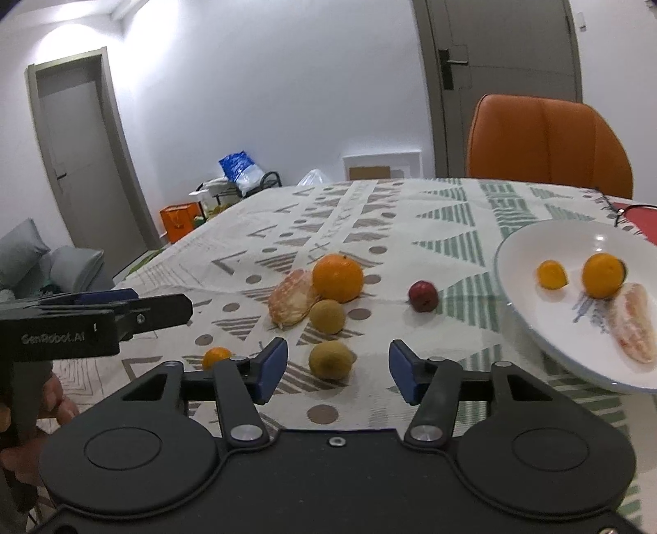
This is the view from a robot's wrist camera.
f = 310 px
From the image, the width of the yellow-green fruit at column 331, row 360 is estimated at one inch.
To fit around the small dark red fruit at column 423, row 296, the fingers should spread one inch.
In this image, the depth of the yellow-green fruit at column 331, row 360 is roughly seven inches.
